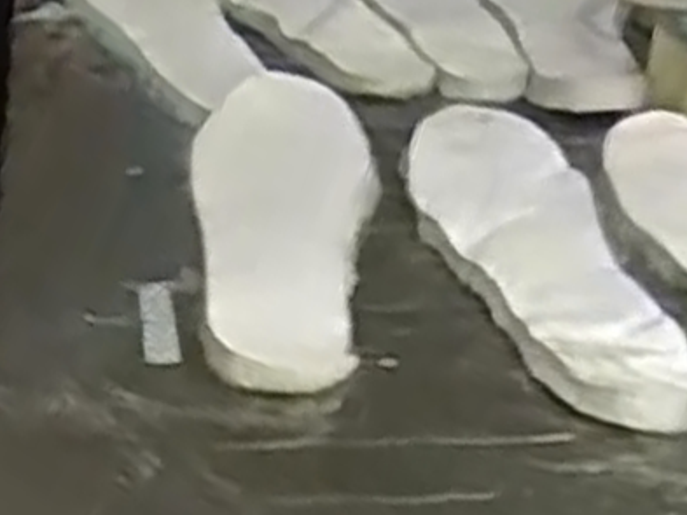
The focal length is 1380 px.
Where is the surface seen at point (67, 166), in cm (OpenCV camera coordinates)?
(-15.1, -5.0, 75.0)

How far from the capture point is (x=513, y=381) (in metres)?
0.61

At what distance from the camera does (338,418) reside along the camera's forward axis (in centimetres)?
57.4

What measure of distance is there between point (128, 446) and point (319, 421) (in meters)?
0.08

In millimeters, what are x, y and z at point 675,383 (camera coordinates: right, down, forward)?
(141, 53, 596)

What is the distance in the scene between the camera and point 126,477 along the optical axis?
54.1cm

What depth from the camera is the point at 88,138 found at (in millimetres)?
765

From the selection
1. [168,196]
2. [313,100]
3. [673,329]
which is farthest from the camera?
[313,100]

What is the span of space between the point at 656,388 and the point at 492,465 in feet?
0.28

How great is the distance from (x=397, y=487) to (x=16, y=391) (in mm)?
163

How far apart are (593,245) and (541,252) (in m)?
0.03

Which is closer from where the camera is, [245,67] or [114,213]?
[114,213]

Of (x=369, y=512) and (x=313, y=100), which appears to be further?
(x=313, y=100)

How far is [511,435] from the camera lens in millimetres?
578

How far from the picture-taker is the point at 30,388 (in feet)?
1.89

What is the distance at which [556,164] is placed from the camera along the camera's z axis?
0.73 metres

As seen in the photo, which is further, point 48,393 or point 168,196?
point 168,196

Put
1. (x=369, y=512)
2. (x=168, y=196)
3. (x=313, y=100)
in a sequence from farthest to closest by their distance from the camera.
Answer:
(x=313, y=100), (x=168, y=196), (x=369, y=512)

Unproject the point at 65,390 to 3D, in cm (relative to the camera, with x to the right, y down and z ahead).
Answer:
(-11.6, 5.5, 57.4)

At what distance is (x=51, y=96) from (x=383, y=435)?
1.085 ft

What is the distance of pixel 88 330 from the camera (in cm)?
61.0

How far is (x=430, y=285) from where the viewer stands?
0.66m

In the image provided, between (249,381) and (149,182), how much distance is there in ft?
0.60
